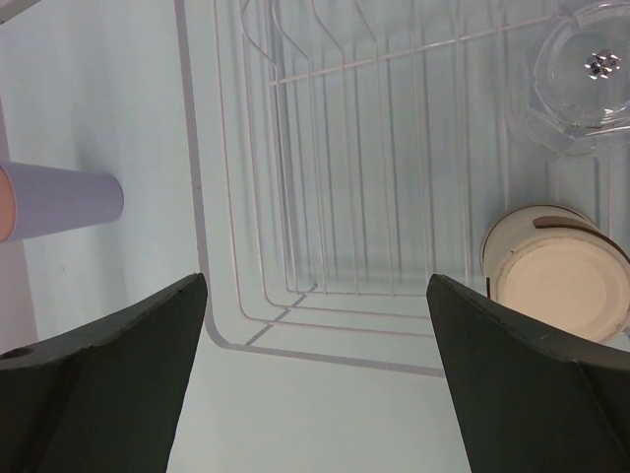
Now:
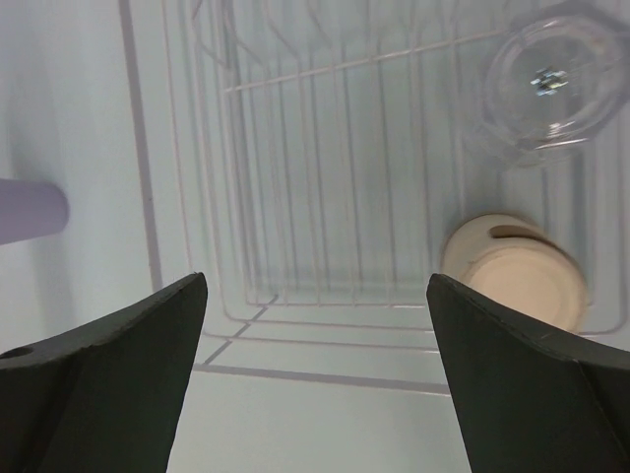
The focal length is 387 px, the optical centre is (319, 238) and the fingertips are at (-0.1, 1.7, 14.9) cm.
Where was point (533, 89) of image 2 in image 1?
[586, 73]
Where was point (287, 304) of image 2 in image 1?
[326, 293]
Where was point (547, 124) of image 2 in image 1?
[602, 110]
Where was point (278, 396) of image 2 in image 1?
[315, 379]
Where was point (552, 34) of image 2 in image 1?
[607, 16]
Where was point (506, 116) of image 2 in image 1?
[554, 102]
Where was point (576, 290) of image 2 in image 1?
[626, 282]
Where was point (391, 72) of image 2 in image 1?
[435, 61]
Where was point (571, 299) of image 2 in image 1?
[620, 291]
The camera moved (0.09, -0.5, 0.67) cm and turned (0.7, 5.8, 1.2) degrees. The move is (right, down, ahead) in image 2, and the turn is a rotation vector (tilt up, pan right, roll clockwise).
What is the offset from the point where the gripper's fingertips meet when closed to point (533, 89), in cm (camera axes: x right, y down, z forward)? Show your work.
In image 1: (586, 73)
Lens distortion: small
Corrected for the turn = (586, 73) rotated by (-0.7, -5.8, -1.2) degrees = (528, 83)
Shift in y = 83 − 89 = -6 px, too small to triangulate
Estimated depth ≈ 17.8 cm
Right of the camera ≈ 10.0 cm
Down from the camera ≈ -7.0 cm
Offset = (right, down, depth) − fingertips = (10.0, -7.0, 17.8) − (-0.1, 1.7, 14.9) = (10.1, -8.7, 2.9) cm
Would closing now pinch that exact spot? no
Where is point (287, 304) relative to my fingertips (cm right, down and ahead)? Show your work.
In image 1: (326, 293)
Lens distortion: small
Corrected for the turn = (326, 293) rotated by (-0.7, -5.8, -1.2) degrees = (288, 298)
Shift in y = 298 − 304 = -6 px, too small to triangulate
Estimated depth ≈ 35.9 cm
Right of the camera = (x − centre x) × depth / focal length = (287 − 319) × 35.9 / 387 = -3.0 cm
Down from the camera = (y − centre y) × depth / focal length = (304 − 238) × 35.9 / 387 = 6.1 cm
Offset = (right, down, depth) − fingertips = (-3.0, 6.1, 35.9) − (-0.1, 1.7, 14.9) = (-2.9, 4.4, 21.0) cm
Would closing now pinch that exact spot? no
